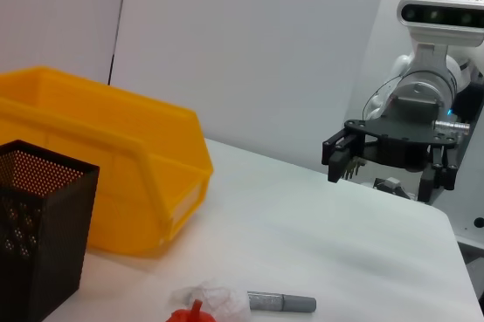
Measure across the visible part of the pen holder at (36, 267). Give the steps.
Actual span ≈ 12.2 cm
Edge pixels: (49, 151), (49, 313)
Span in the image = 313 − 151 = 162 px
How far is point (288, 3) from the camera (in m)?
0.83
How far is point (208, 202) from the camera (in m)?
0.66
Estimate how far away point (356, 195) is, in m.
0.81
